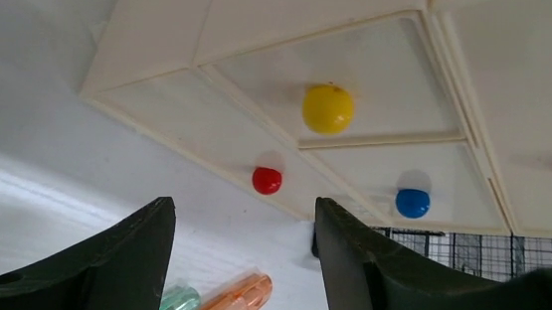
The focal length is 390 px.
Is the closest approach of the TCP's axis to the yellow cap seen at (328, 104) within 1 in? no
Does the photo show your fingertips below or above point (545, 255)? above
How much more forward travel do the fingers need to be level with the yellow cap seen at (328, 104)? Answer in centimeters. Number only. 1.9
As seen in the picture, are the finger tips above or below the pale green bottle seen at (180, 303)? above
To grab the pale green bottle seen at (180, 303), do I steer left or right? left
